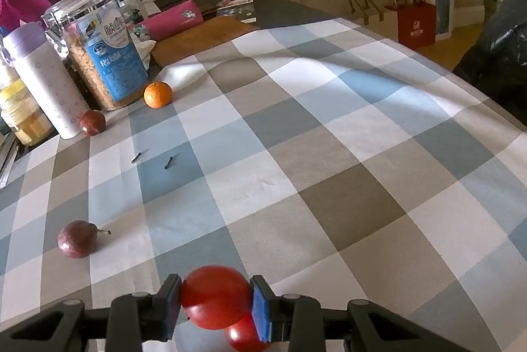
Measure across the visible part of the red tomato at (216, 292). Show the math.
Real size ≈ 2.8 cm
Edge pixels: (216, 265), (216, 330)
Size in the image = 330 - 265 = 65 px
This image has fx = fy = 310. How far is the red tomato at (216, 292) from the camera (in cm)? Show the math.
Distance = focal length × real size / size in the image = 310 × 2.8 / 65 = 13.4 cm
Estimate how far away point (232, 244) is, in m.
0.233
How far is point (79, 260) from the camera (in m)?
0.268
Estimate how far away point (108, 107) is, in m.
0.431
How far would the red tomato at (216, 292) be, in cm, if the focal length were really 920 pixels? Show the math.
Distance = focal length × real size / size in the image = 920 × 2.8 / 65 = 39.6 cm
